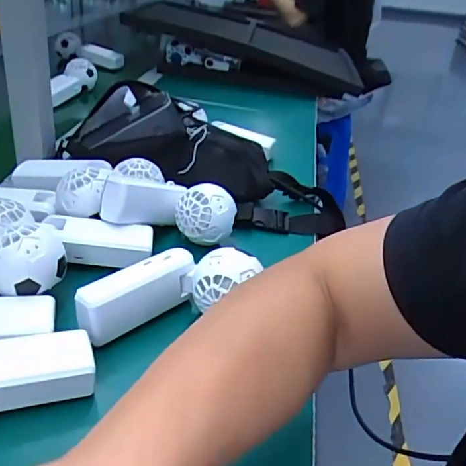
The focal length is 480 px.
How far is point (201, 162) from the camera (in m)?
0.555
